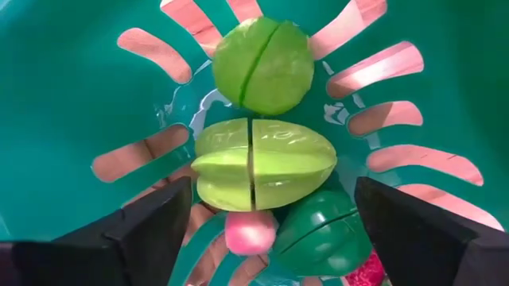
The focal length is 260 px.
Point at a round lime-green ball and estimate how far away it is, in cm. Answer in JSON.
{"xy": [262, 55], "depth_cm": 11.5}
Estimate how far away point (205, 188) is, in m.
0.13
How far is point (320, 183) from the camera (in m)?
0.13
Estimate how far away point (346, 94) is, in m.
0.15
